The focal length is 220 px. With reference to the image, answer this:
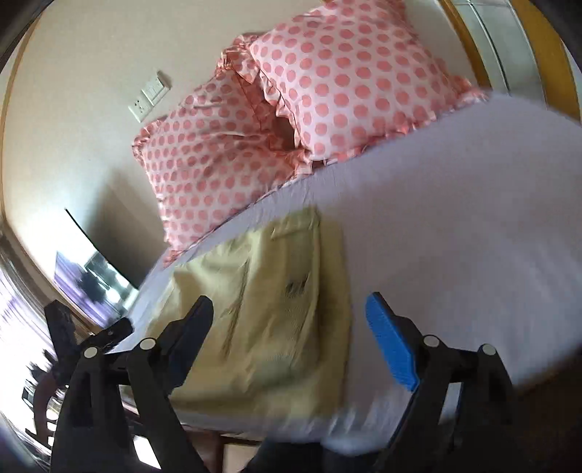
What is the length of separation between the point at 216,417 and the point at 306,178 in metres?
0.434

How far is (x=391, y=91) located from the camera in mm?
314

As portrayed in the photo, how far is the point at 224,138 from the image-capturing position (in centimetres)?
51.8

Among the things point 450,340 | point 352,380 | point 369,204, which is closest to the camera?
point 450,340

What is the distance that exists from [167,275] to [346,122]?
0.570 meters

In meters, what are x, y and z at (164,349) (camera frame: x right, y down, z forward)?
(-0.047, 0.041, 0.066)

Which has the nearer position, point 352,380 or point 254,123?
point 352,380

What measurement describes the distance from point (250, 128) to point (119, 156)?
0.581 metres

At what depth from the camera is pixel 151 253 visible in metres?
0.932

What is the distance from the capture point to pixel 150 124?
0.571 meters

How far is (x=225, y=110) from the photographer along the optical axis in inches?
19.01

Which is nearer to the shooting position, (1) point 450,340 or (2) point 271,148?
(1) point 450,340

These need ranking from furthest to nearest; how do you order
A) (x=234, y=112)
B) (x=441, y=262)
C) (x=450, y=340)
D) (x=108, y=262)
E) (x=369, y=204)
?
1. (x=108, y=262)
2. (x=234, y=112)
3. (x=369, y=204)
4. (x=441, y=262)
5. (x=450, y=340)

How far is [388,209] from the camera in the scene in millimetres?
239

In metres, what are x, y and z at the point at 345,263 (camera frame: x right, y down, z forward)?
(0.054, 0.025, 0.218)

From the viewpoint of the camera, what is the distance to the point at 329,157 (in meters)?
0.429

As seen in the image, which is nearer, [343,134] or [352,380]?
[352,380]

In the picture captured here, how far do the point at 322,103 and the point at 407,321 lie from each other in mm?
415

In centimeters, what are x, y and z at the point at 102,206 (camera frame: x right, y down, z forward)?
(-90.9, -15.3, 78.6)

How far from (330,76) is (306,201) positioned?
25.1 centimetres

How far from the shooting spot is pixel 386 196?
257mm

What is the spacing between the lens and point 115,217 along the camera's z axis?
81.9cm
